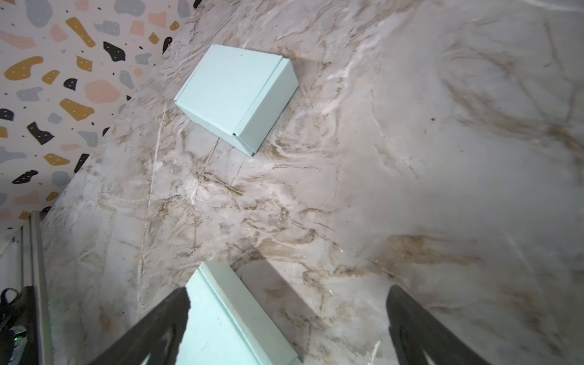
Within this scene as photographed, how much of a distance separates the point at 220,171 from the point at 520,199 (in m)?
0.280

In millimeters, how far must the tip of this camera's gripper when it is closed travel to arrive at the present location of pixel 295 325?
100

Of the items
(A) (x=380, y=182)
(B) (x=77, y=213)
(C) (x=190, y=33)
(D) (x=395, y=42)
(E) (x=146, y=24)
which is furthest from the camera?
(E) (x=146, y=24)

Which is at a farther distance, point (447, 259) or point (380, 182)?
point (380, 182)

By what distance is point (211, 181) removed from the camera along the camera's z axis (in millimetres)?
271

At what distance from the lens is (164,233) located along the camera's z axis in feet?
0.900

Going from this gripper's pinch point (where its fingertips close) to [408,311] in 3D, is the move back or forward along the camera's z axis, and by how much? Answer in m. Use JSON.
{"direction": "back", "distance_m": 0.018}

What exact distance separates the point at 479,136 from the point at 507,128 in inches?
0.68

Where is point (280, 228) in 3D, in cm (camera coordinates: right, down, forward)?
(-0.7, 4.6, 20.6)

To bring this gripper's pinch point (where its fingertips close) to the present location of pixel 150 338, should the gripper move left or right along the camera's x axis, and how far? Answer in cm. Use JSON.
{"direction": "left", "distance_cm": 4.5}

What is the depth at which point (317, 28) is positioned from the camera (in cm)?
28.5

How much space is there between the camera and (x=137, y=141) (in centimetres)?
39.1

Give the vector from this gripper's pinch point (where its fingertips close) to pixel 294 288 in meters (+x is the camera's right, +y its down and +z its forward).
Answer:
(0.007, 0.039, 0.087)

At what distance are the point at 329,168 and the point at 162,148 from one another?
0.293 metres

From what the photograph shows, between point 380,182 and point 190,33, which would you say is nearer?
point 380,182

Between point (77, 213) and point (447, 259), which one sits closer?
point (447, 259)

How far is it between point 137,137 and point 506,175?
522 mm

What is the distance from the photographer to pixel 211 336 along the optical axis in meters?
0.157

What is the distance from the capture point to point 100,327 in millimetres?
266

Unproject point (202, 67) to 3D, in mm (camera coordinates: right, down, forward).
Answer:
(-121, -151, 292)

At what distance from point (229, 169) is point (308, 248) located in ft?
0.462

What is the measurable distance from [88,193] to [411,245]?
547 mm

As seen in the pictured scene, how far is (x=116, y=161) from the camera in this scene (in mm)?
400

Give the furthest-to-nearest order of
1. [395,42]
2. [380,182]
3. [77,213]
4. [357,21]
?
1. [77,213]
2. [357,21]
3. [395,42]
4. [380,182]

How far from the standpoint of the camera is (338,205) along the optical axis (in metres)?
0.190

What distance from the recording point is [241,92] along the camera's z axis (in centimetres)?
23.8

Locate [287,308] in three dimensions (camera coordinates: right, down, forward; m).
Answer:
(0.000, 0.105, 0.179)
